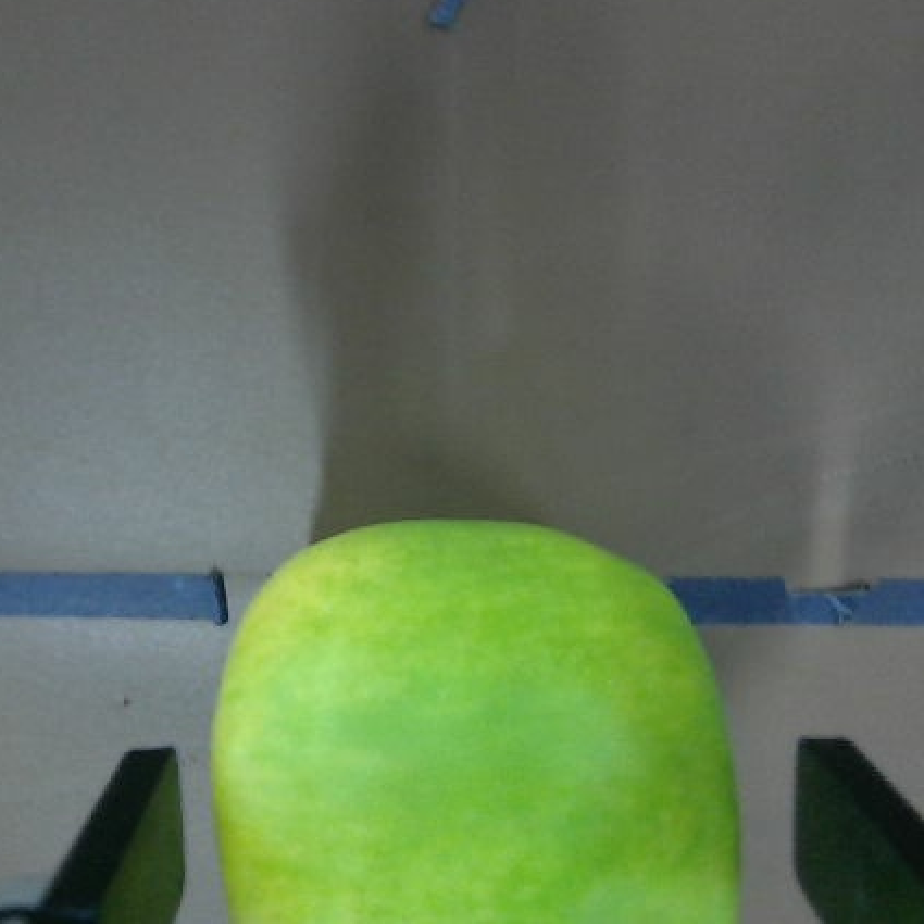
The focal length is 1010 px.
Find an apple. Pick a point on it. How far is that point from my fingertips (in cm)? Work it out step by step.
Where the fingertips would meet: at (481, 769), depth ≈ 16.0 cm
Apple: at (472, 727), depth ≈ 12.7 cm
Ahead = object depth - fingertip depth = 12.7 - 16.0 = -3.3 cm
Right of the fingertips ≈ -0.4 cm
Down from the fingertips ≈ -1.7 cm
Total distance = sqrt(ahead^2 + right^2 + down^2) = sqrt((-3.3)^2 + (-0.4)^2 + (-1.7)^2) = 3.7 cm
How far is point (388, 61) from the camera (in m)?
0.149
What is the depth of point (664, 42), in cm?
14.5
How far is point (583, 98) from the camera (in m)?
0.149
